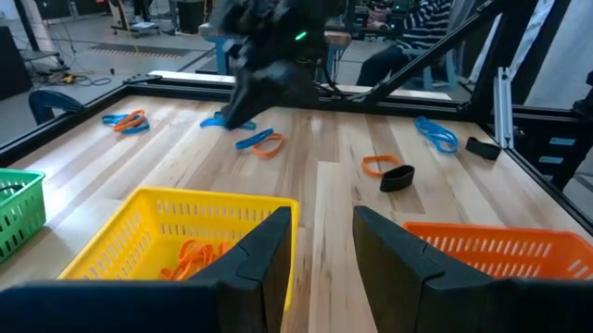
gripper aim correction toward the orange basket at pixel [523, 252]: 7.4 inches right; 4.1 inches down
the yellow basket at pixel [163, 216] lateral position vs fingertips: 5.5 inches left
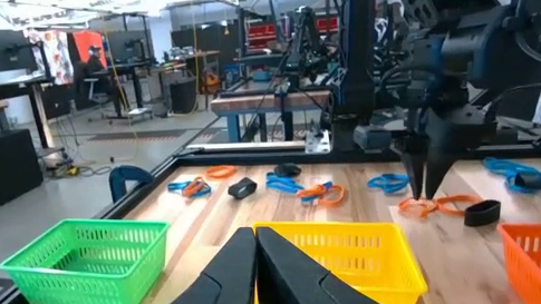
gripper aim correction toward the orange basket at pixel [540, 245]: 10.7 inches right; 4.2 inches down
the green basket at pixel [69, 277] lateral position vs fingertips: 6.5 inches left
